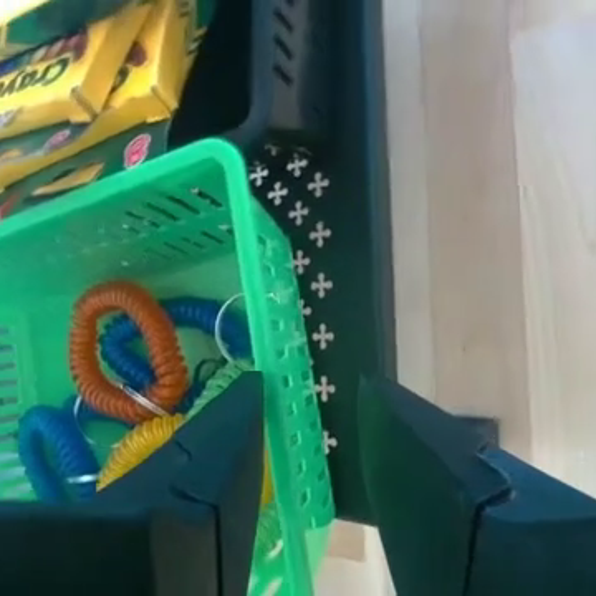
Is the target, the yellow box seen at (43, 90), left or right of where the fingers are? Left
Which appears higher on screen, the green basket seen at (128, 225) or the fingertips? The green basket seen at (128, 225)
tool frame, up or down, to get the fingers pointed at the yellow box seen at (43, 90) Up
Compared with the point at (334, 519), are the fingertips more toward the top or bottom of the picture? Top
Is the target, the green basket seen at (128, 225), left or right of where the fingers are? Left
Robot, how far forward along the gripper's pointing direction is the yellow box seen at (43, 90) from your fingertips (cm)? 5.2 cm
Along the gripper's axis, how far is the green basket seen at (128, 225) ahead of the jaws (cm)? 4.6 cm
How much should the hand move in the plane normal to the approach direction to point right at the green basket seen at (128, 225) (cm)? 4.6 cm left / 2.6 cm up
